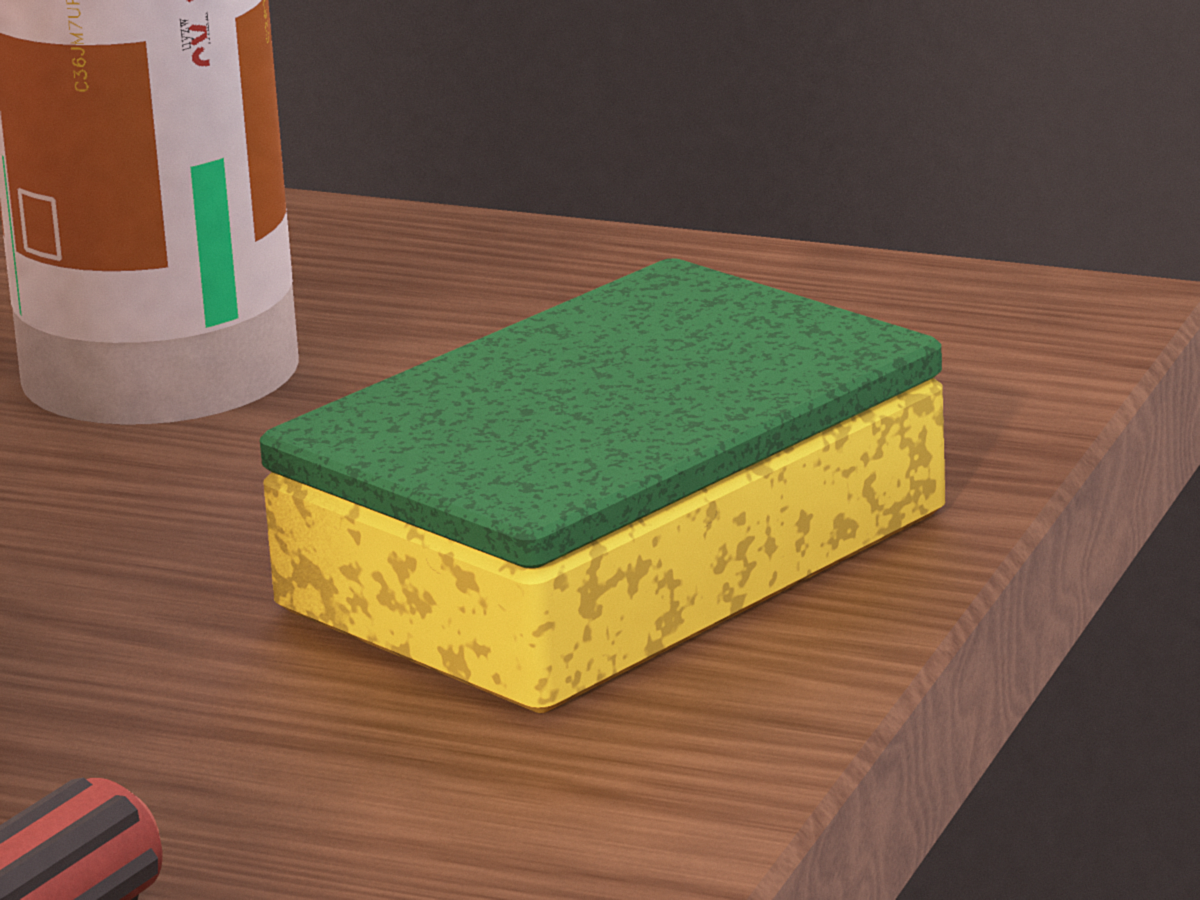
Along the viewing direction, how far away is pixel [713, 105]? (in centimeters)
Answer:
In this image, the depth of pixel [713, 105] is roughly 110.6 cm.
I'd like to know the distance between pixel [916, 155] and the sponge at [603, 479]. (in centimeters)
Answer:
Measured point to point, pixel [916, 155] and the sponge at [603, 479] are 44.7 cm apart.
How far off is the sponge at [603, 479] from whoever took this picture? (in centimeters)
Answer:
Looking through the camera, the sponge at [603, 479] is about 65.6 cm away.
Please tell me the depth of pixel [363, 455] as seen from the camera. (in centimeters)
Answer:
The estimated depth of pixel [363, 455] from the camera is 66.8 cm.
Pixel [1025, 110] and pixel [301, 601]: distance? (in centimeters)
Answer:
The distance of pixel [1025, 110] from pixel [301, 601] is about 43.1 cm.
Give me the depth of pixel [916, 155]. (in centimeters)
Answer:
In this image, the depth of pixel [916, 155] is roughly 109.0 cm.
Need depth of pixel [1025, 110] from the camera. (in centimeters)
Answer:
Pixel [1025, 110] lies at roughly 107.4 cm from the camera.
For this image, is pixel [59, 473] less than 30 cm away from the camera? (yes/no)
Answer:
No
